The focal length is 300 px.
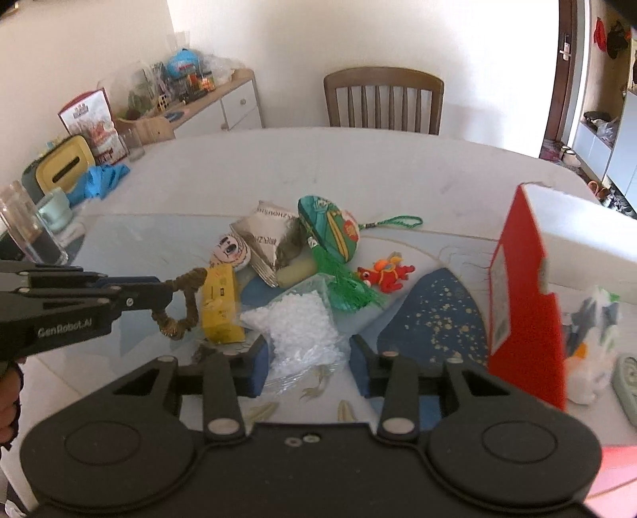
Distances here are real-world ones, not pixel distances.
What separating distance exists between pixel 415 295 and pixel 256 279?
159 mm

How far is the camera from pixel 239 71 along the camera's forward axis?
1.01m

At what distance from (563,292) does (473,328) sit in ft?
0.43

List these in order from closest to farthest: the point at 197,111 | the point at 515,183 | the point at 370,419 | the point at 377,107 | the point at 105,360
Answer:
the point at 370,419
the point at 105,360
the point at 515,183
the point at 197,111
the point at 377,107

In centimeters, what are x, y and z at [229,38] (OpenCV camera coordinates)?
(-34.7, -97.9, 91.7)

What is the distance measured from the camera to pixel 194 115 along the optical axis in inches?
29.77

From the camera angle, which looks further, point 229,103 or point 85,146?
point 229,103

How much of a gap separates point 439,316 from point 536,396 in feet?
0.46

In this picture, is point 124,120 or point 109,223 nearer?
point 109,223

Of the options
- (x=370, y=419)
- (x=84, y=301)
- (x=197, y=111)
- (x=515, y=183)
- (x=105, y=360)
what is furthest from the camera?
(x=197, y=111)

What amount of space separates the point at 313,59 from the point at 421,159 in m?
0.86

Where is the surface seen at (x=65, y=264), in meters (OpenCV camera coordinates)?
(-0.424, -0.015, 0.381)

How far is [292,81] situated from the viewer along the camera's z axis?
104.4 cm

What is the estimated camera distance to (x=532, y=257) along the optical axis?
0.541 ft

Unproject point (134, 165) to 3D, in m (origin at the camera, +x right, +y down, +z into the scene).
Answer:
(-0.433, -0.262, 0.597)

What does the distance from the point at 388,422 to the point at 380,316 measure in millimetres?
205

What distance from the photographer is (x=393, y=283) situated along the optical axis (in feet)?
0.90

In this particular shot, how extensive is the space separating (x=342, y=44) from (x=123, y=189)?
3.080 feet

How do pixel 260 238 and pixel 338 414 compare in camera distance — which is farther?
pixel 260 238

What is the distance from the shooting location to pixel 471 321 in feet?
0.80

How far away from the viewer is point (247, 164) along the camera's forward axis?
487 mm

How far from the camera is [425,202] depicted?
36.3 centimetres

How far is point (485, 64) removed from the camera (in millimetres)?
780
